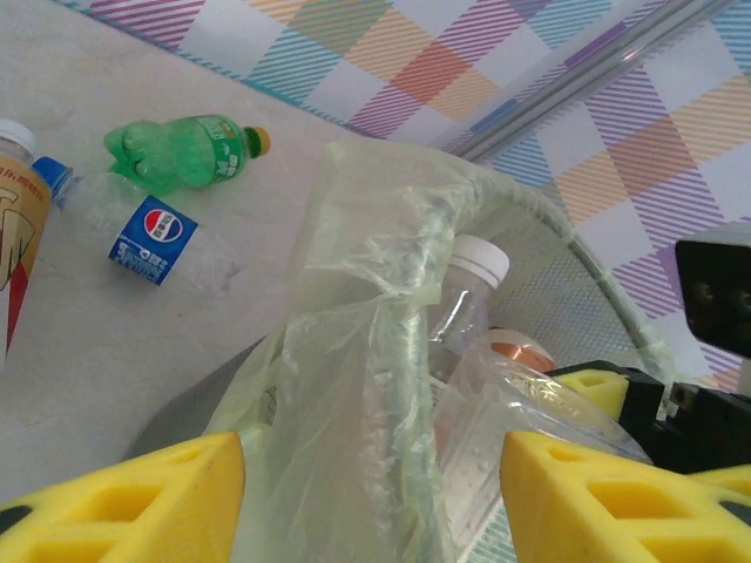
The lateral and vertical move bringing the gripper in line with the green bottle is 15 centimeters left and 0 centimeters up.
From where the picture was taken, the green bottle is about 38 centimeters away.
